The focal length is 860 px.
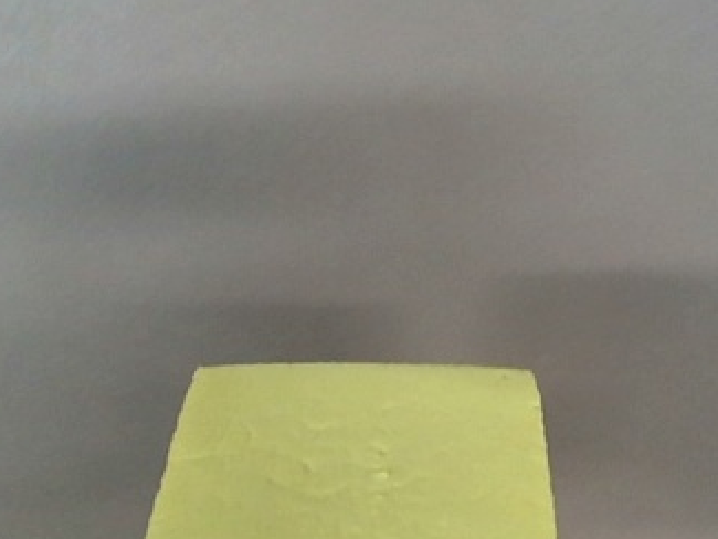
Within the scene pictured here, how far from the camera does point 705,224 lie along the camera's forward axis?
0.226 m

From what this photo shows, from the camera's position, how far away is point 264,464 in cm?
13.5

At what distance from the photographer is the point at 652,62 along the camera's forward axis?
218 mm

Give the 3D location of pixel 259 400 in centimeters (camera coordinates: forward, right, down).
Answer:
(14.7, -1.7, 2.2)

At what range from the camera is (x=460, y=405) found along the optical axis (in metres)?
0.143

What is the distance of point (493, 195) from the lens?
0.236 meters

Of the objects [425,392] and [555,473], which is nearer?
[425,392]

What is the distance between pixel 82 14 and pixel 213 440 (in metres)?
0.155

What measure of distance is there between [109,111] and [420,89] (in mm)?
91

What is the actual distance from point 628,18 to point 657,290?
7.4cm

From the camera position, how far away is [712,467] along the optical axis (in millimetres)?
245

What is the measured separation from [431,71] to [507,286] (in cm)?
6.4

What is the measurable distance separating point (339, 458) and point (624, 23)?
0.470 feet

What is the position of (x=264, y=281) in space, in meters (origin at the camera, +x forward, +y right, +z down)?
(0.257, -0.028, 0.004)

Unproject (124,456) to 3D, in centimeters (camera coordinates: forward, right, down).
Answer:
(28.3, -7.5, 6.1)

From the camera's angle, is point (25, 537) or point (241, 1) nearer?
point (241, 1)

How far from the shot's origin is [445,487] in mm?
130

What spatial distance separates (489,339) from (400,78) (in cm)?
7.9

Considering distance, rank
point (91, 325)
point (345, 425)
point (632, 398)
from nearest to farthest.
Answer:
1. point (345, 425)
2. point (632, 398)
3. point (91, 325)

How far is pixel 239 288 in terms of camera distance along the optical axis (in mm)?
259

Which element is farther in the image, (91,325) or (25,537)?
(25,537)

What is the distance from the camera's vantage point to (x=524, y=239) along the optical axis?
9.36 inches

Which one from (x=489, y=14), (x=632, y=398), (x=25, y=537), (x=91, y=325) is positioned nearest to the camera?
(x=489, y=14)
